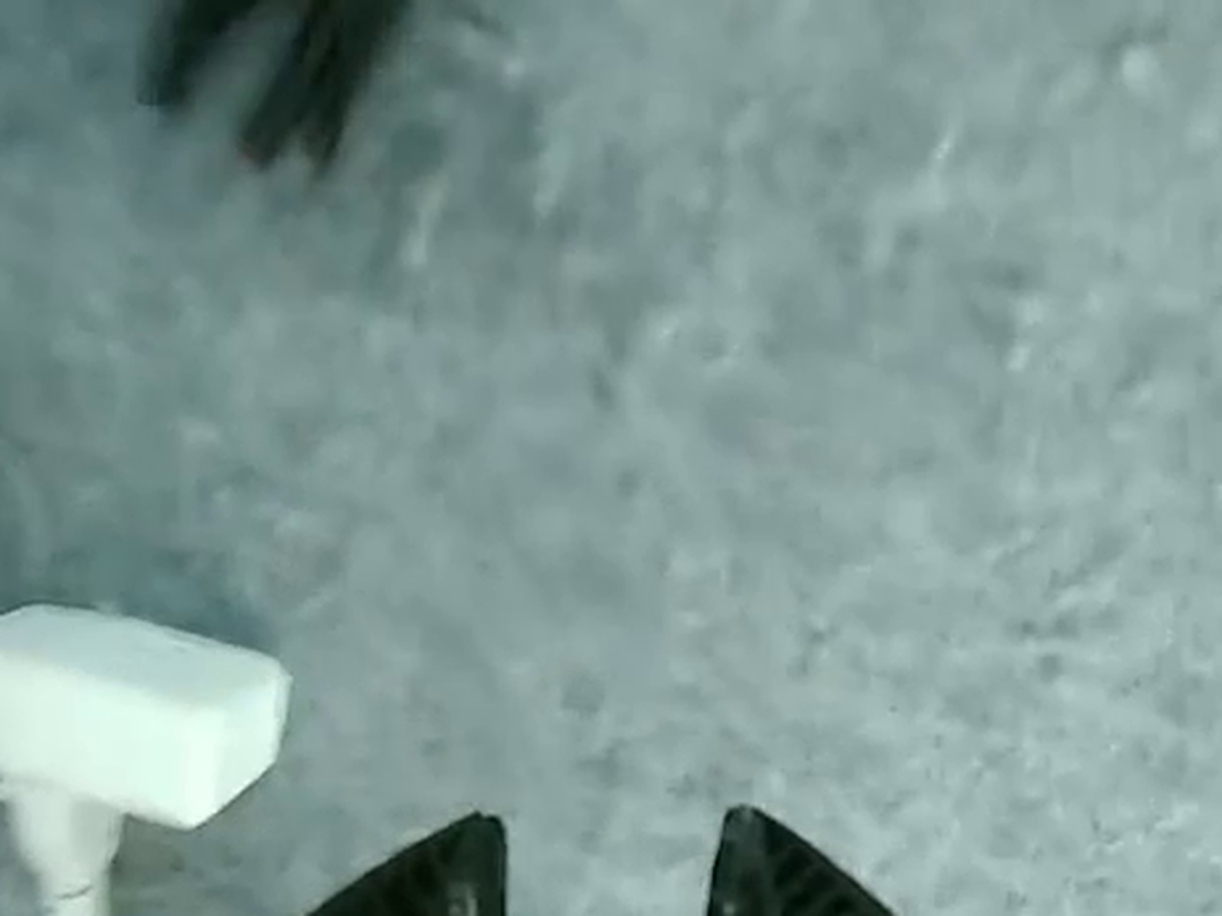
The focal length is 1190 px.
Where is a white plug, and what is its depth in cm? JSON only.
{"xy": [96, 714], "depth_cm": 19.0}
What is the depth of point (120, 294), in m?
0.189
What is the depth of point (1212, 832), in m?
0.221
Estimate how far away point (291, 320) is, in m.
0.190
